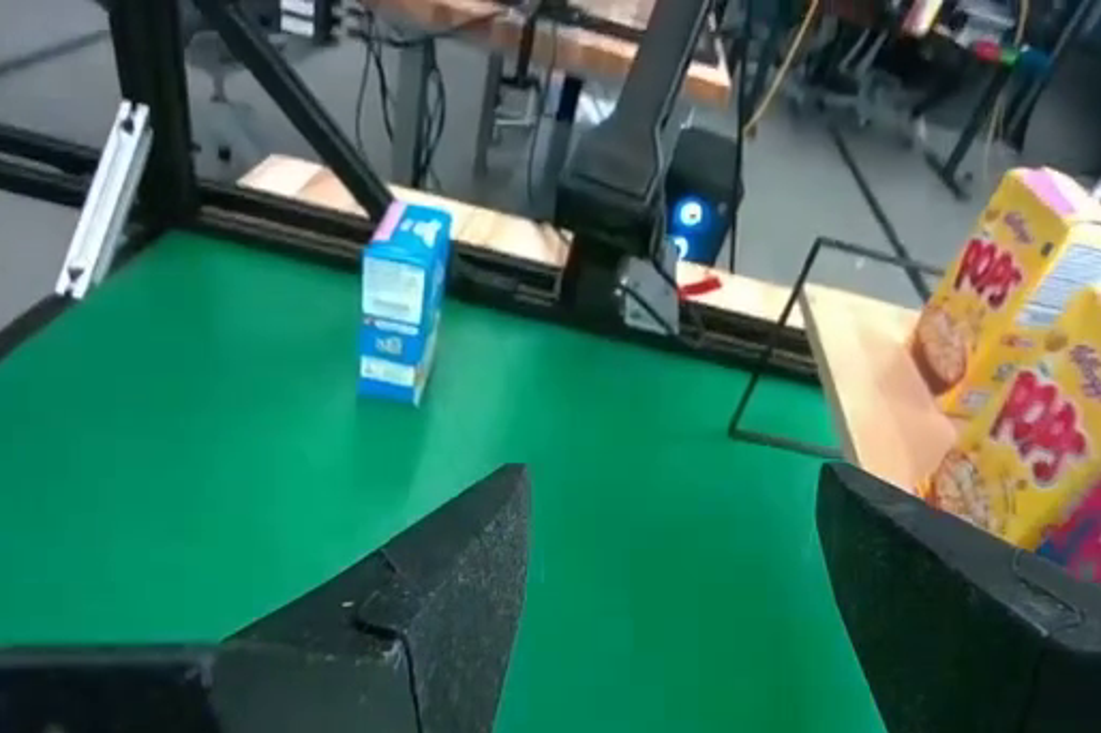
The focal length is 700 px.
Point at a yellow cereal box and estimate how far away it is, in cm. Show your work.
Position in the image: (1050, 245)
Edges: (919, 371), (1092, 198)
Span in the image = sqrt((1092 - 919)^2 + (371 - 198)^2) = 245 px
Real span ≈ 12.9 cm
Depth = focal length * real span / span in the image = 700 * 12.9 / 245 = 36.9 cm
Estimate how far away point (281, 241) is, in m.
0.596
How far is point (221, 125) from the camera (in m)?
2.145
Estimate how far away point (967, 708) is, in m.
0.070
